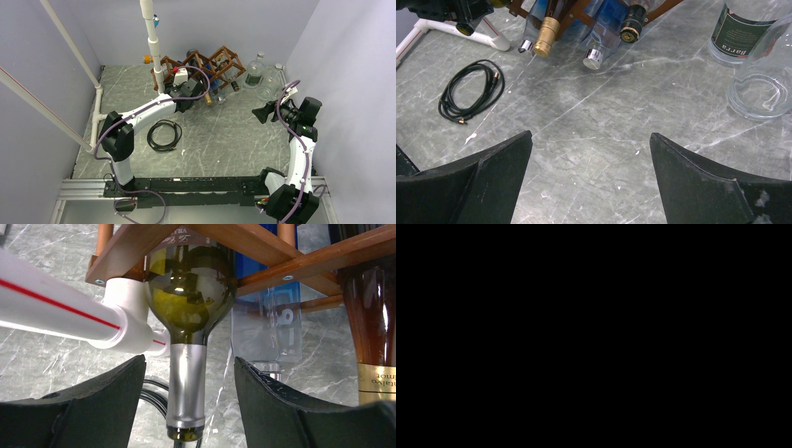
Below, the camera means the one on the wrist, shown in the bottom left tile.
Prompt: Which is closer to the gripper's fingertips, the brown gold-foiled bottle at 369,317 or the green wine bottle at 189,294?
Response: the green wine bottle

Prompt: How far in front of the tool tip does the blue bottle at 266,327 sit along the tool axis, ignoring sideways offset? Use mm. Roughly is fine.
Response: 55 mm

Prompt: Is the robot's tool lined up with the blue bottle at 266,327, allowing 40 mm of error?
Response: no

